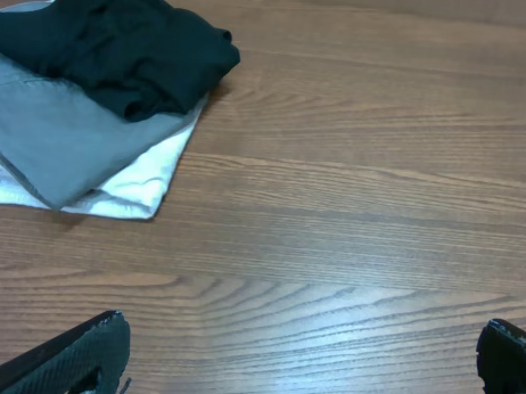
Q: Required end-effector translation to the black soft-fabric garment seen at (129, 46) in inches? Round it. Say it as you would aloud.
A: Eight inches to the left / two inches up / fifteen inches forward
